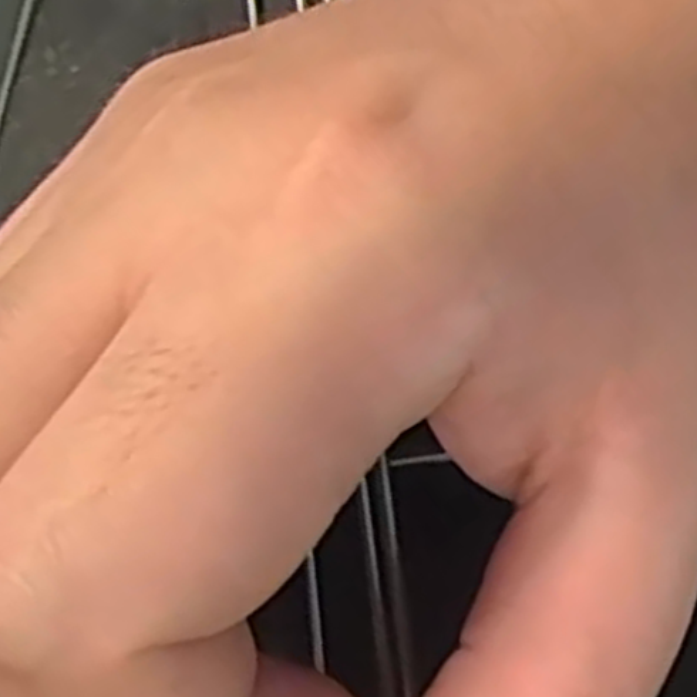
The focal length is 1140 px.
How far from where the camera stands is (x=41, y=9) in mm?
393

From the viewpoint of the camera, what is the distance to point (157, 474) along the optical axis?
0.102 m

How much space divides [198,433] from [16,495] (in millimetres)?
18

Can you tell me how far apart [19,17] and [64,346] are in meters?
0.303

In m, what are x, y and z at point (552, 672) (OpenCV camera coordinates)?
(0.022, 0.036, 0.123)

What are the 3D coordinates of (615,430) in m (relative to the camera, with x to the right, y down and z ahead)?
(0.030, 0.009, 0.127)

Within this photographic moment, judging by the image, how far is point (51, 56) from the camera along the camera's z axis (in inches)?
14.96

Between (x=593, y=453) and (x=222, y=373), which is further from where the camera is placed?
(x=593, y=453)

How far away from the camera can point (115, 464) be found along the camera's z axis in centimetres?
10.2

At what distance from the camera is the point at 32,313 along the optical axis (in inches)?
4.73

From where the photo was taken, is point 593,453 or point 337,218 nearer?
point 337,218

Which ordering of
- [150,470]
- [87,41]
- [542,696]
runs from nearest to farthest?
[150,470] < [542,696] < [87,41]

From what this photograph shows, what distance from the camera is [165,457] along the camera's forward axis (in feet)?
0.334

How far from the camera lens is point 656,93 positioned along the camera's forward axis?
129 mm

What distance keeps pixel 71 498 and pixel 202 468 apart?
0.45 inches

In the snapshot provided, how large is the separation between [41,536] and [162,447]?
0.013 meters

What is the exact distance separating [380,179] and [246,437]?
2.7 cm

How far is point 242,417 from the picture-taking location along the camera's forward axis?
103 millimetres

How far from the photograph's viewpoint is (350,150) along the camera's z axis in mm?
110

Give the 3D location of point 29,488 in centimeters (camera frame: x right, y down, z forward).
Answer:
(-2.8, 1.3, 10.5)

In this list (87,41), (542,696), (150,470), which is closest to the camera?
(150,470)
